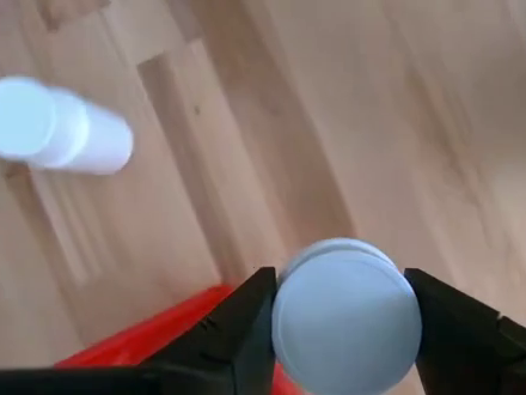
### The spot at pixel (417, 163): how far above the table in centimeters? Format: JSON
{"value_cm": 0.0}

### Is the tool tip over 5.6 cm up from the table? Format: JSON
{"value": true}

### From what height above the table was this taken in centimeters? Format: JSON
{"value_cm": 23.7}

